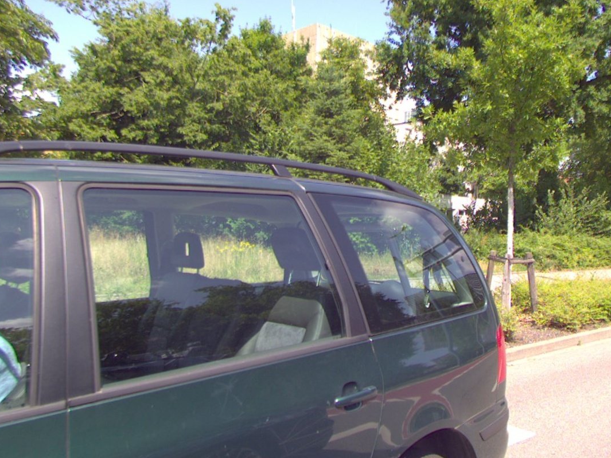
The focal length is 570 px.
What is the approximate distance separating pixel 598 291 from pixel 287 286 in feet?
26.0

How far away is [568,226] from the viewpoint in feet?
73.2

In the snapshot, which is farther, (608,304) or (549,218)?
(549,218)

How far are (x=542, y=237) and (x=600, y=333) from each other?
43.7 feet

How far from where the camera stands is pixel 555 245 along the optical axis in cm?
2112

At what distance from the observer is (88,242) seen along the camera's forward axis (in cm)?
161

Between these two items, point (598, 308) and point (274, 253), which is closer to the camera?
point (274, 253)

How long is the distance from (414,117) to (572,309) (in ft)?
12.4

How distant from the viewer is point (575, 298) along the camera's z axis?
29.2 ft

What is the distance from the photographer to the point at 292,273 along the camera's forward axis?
12.3 feet

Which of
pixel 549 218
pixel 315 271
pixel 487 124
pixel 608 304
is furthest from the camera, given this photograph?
pixel 549 218

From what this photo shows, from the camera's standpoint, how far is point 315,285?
3.67 meters

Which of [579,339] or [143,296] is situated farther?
[579,339]

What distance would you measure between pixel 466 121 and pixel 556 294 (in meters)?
3.08

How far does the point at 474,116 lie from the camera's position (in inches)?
343

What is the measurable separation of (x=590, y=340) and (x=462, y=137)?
3485 millimetres

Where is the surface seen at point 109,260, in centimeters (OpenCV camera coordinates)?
(-57, 9, 167)

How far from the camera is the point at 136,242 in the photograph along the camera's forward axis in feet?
5.73

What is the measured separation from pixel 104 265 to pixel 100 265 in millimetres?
11

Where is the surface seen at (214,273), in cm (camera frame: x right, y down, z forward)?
(-43, 20, 272)

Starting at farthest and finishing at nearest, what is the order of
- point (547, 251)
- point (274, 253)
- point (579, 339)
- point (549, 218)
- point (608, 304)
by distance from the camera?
point (549, 218) > point (547, 251) > point (608, 304) > point (579, 339) > point (274, 253)

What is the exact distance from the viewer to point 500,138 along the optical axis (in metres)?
8.78

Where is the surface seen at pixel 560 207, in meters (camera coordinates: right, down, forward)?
(11.21, -0.90, 24.86)
